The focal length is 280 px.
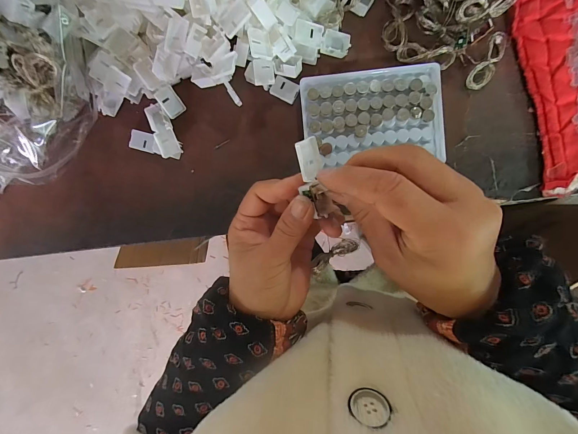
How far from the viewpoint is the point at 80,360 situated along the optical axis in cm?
108.0

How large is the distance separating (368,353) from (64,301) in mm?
1276

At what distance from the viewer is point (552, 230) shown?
2.027 ft

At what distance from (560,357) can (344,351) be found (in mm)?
132

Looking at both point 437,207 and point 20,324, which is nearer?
point 437,207

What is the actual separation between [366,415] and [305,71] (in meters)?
0.289

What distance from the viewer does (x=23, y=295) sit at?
1093 millimetres

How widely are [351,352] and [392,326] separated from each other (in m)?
0.041

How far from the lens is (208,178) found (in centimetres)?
29.6

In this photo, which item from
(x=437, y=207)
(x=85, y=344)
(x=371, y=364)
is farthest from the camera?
(x=85, y=344)

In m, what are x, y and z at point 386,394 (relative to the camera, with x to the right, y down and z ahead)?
(0.058, 0.107, 0.169)

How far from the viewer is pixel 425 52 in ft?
0.880

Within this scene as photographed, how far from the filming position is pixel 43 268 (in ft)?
3.458

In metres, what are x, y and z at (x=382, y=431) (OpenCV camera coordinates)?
(0.050, 0.116, 0.152)

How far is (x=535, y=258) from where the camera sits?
175 millimetres

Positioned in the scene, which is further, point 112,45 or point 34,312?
point 34,312

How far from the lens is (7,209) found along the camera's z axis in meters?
0.306

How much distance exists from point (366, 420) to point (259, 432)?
0.065 metres

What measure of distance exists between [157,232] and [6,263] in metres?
1.198

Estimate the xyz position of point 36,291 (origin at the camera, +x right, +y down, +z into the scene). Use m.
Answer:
(-0.978, 0.289, 1.088)

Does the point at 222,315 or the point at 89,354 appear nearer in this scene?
the point at 222,315

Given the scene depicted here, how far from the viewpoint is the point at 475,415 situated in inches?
5.73

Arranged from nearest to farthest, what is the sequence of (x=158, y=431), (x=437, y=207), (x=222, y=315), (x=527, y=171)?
(x=437, y=207), (x=222, y=315), (x=158, y=431), (x=527, y=171)
